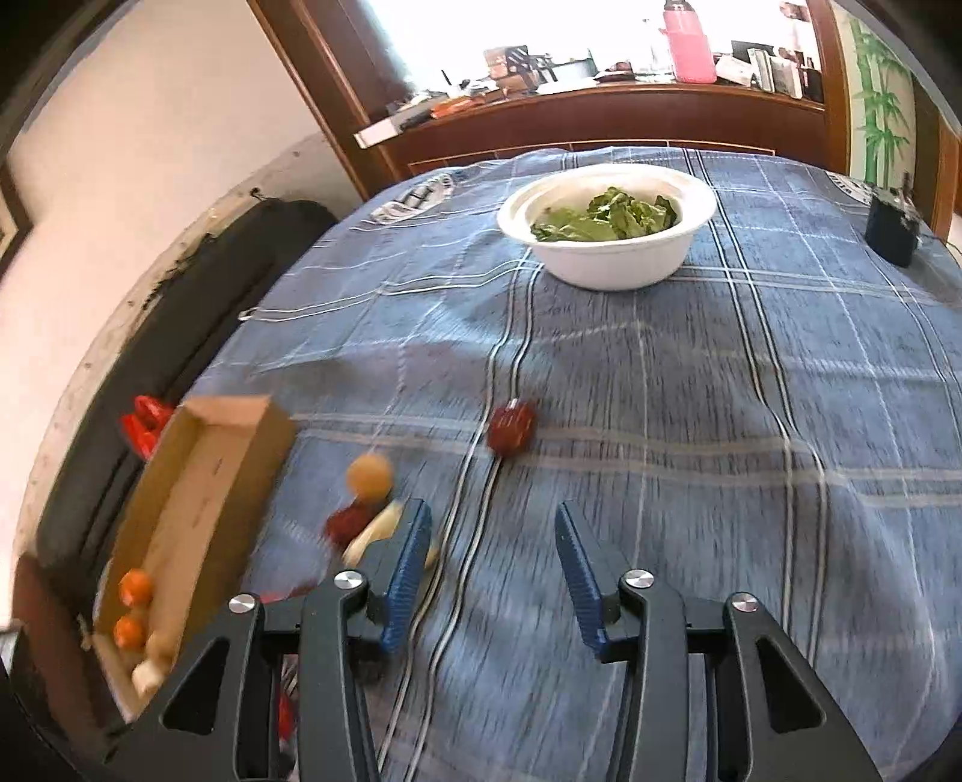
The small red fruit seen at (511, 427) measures 2.2 centimeters across.
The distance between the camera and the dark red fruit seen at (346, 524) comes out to 17.3 centimeters.
